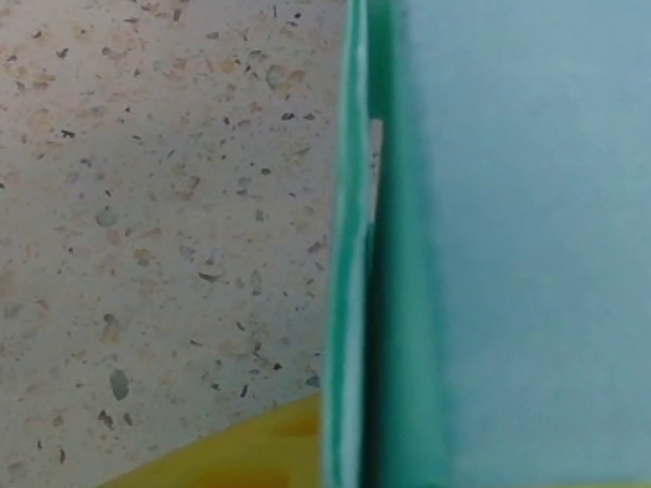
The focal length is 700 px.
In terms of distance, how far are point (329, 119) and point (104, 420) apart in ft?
0.256

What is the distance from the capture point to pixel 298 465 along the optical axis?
2.87 inches

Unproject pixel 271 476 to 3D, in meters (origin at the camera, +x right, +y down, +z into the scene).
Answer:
(-0.005, 0.023, 0.073)

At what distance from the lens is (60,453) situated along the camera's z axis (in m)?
0.138

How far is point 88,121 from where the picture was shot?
0.498 feet

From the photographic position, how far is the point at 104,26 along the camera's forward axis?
0.157m

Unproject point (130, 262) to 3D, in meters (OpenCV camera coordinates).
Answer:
(-0.040, 0.004, 0.147)

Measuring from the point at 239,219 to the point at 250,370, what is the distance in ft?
0.103

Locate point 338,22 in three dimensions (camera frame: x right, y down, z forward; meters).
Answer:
(0.003, -0.054, 0.165)

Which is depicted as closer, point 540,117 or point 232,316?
point 540,117

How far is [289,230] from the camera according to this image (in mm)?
153

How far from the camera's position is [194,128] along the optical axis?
15.5 centimetres

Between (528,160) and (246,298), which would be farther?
(246,298)

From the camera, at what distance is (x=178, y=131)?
6.06 inches

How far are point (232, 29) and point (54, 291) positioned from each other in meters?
0.070

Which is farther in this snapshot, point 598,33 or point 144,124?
point 144,124

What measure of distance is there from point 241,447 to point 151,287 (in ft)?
0.248

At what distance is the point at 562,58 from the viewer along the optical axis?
4.8 centimetres

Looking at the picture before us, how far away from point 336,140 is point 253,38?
3.1 centimetres

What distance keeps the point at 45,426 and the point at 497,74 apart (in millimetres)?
121

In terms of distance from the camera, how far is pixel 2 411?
138mm
